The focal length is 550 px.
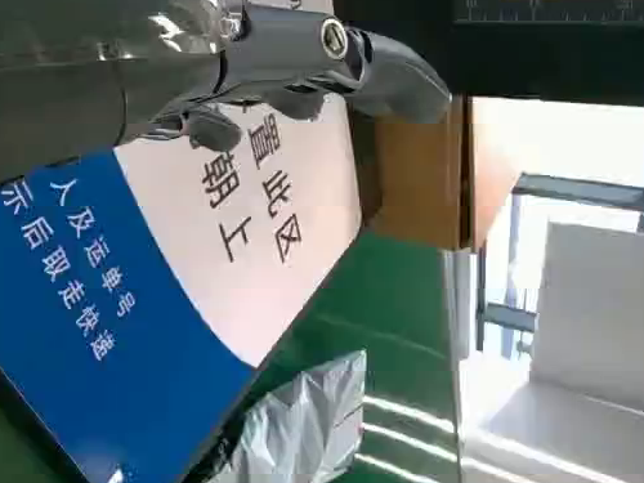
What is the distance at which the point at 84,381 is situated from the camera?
259 millimetres

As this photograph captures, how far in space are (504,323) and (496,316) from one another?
0.175 ft

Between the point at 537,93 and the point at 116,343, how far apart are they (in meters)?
0.29

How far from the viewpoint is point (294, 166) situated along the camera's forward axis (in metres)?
0.39

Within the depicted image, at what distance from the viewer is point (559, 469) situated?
2.36 metres

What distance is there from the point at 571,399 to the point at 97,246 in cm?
273.2

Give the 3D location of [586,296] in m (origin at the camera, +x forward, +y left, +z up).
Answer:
(2.311, -1.104, -0.232)

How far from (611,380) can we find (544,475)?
522 millimetres

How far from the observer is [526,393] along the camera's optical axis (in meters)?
2.63

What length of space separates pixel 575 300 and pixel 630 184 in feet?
1.71

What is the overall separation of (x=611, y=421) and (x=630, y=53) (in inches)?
101.70

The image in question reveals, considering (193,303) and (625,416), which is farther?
(625,416)

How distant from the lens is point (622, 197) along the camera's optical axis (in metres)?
2.25

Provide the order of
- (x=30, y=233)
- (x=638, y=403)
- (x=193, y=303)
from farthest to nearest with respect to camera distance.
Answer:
(x=638, y=403) > (x=193, y=303) > (x=30, y=233)

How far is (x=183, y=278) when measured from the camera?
30.8 cm

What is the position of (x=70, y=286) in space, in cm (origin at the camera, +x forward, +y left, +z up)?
(24.5, 11.3, -2.0)

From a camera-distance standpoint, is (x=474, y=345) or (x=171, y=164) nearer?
(x=171, y=164)

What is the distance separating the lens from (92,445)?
10.56 inches

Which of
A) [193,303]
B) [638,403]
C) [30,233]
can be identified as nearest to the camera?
[30,233]

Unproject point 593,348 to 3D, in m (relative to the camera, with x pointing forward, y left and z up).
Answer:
(2.417, -1.185, -0.469)

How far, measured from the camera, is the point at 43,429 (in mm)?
245

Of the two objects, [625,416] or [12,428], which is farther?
[625,416]

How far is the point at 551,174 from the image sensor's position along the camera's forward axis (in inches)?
93.68
